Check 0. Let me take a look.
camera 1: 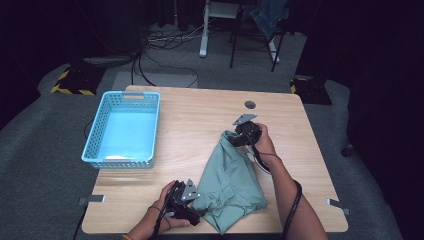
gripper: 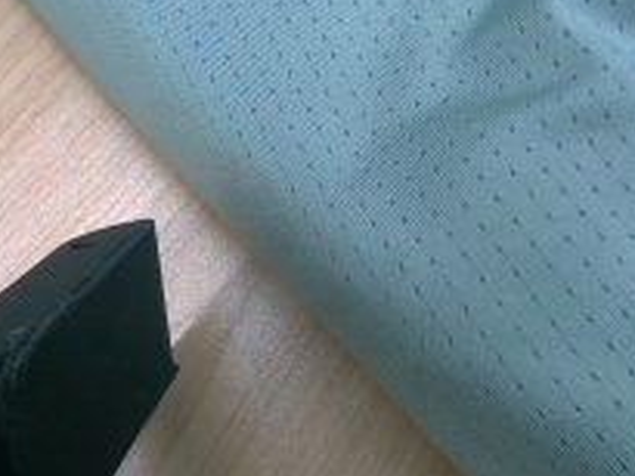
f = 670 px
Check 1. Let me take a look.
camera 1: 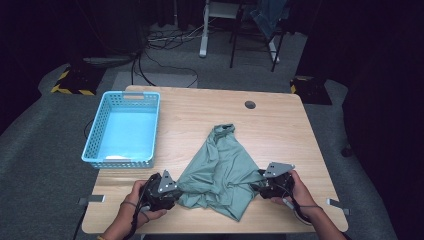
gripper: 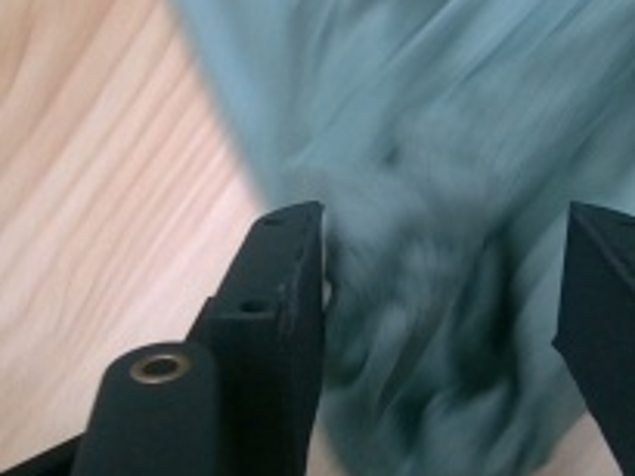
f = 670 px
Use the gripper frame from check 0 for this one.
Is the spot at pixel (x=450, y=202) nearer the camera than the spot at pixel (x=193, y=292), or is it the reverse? The spot at pixel (x=450, y=202)
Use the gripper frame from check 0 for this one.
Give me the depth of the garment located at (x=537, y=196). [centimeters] 7.3 cm
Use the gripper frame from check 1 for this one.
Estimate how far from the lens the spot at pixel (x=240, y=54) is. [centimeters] 17.3 cm
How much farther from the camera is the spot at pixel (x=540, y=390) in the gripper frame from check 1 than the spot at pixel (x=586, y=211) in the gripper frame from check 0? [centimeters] 4.5 cm
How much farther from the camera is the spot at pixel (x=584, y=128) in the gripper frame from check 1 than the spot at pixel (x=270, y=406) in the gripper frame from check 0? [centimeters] 4.0 cm
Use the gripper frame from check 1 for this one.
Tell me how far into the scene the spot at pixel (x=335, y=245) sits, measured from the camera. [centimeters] 13.5 cm
